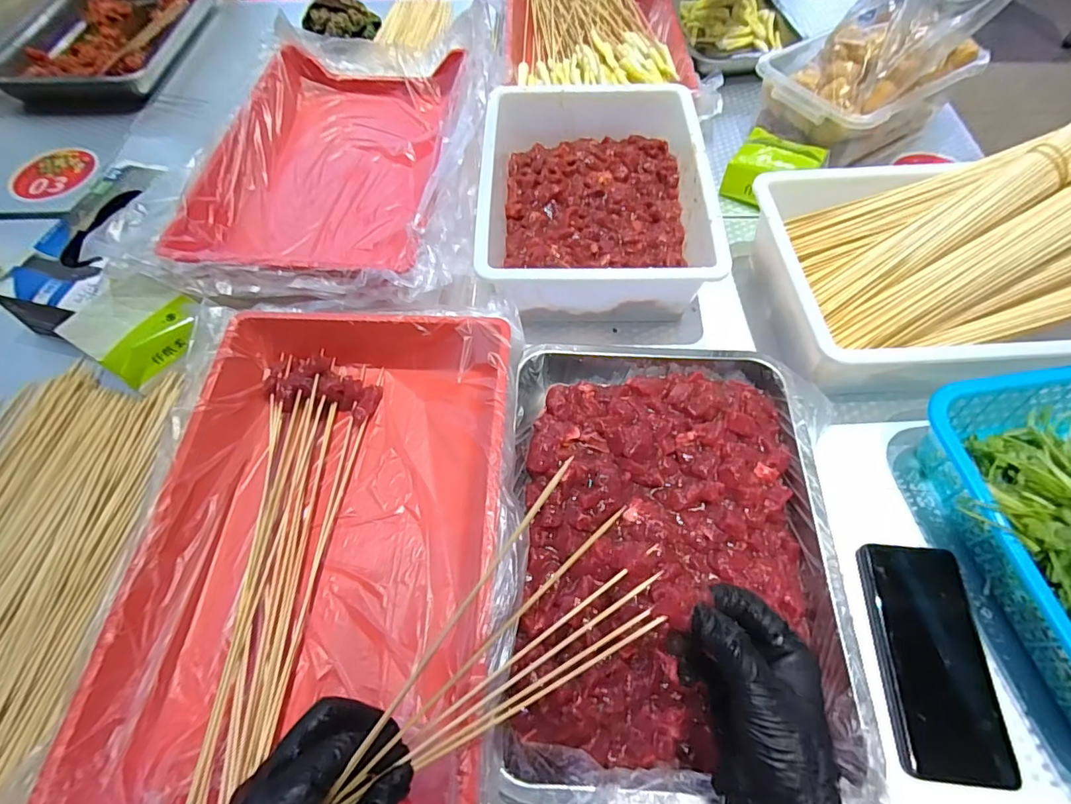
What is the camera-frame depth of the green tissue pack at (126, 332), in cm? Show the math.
Edge pixels: (93, 294), (180, 356)
Actual size across the view ≈ 10.4 cm
Size in pixels = √((180 − 93)² + (356 − 294)²) = 107 px
Focal length ≈ 510 px
Depth = focal length × actual size ÷ size in pixels = 510 × 10.4 ÷ 107 = 49.6 cm
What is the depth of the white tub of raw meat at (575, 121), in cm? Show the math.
Edge pixels: (474, 237), (727, 237)
Actual size across the view ≈ 28.7 cm
Size in pixels = 727 − 474 = 253 px
Depth = focal length × actual size ÷ size in pixels = 510 × 28.7 ÷ 253 = 57.9 cm
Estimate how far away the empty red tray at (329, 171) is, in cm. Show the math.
Edge pixels: (159, 254), (461, 50)
Actual size across the view ≈ 43.4 cm
Size in pixels = √((461 − 159)² + (254 − 50)²) = 364 px
Depth = focal length × actual size ÷ size in pixels = 510 × 43.4 ÷ 364 = 60.8 cm
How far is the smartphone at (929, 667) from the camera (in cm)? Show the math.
Edge pixels: (895, 546), (965, 785)
Actual size across the view ≈ 19.0 cm
Size in pixels = √((965 − 895)² + (785 − 546)²) = 249 px
Depth = focal length × actual size ÷ size in pixels = 510 × 19.0 ÷ 249 = 38.9 cm
